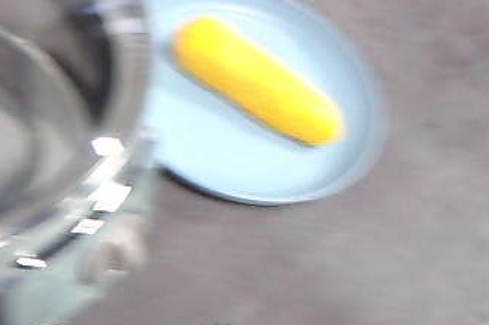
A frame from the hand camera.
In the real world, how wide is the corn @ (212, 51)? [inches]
It's about 1.6 in across.
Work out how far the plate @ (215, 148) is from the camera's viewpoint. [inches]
Estimated at 18.4 in.
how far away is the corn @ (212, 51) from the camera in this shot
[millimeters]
471 mm, roughly.
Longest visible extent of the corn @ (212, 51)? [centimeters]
About 13.6 cm, I think.
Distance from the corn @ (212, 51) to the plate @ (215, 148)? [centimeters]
It comes to 6.8 cm.
